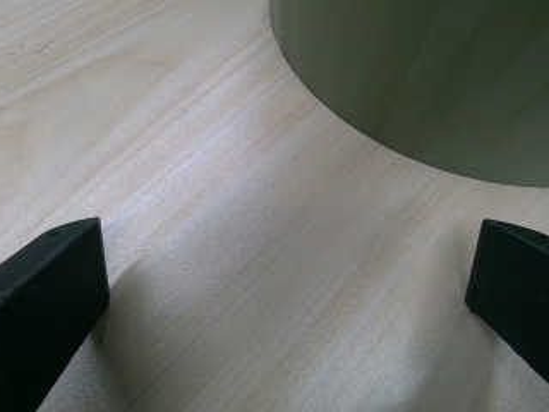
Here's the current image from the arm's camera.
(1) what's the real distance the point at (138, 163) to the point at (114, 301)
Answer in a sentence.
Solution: The real-world distance between the point at (138, 163) and the point at (114, 301) is approximately 4.2 cm.
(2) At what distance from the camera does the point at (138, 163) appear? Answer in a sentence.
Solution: From the look of it, the point at (138, 163) is 11.3 cm from the camera.
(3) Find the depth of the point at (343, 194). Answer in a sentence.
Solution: The point at (343, 194) has a depth from the camera of 11.2 cm.
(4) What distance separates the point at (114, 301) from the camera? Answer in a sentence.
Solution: The point at (114, 301) appears at a camera distance of 9.4 cm.
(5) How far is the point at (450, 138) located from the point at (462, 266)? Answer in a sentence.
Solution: The point at (450, 138) and the point at (462, 266) sit about 3.5 cm from each other.
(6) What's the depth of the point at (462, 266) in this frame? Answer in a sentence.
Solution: In this image, the depth of the point at (462, 266) is roughly 10.4 cm.
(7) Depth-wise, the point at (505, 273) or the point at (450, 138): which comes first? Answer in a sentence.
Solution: Of the point at (505, 273) and the point at (450, 138), nearest the camera position is the point at (505, 273).
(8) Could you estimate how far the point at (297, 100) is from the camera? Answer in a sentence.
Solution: The point at (297, 100) lies at roughly 12.8 cm from the camera.
